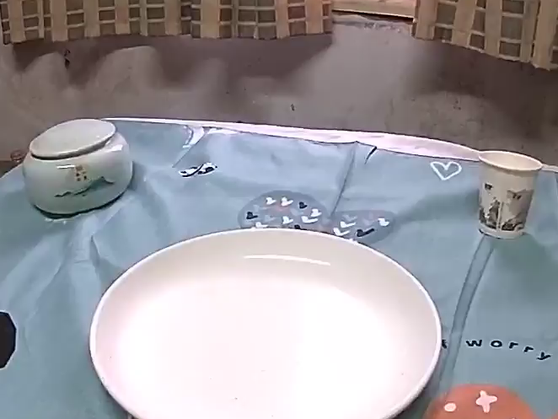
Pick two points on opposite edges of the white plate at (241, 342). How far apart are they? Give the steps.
Real size ≈ 24.7 cm
Edge pixels: (89, 341), (440, 341)
Size in pixels = 440 − 89 = 351 px
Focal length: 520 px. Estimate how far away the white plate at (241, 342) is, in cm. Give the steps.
Depth = focal length × real size ÷ size in pixels = 520 × 24.7 ÷ 351 = 36.6 cm
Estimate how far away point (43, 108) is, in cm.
134.7
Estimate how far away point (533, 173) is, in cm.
47.4
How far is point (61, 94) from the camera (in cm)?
131.0
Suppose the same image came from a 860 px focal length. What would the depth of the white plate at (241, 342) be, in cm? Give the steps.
Depth = focal length × real size ÷ size in pixels = 860 × 24.7 ÷ 351 = 60.5 cm
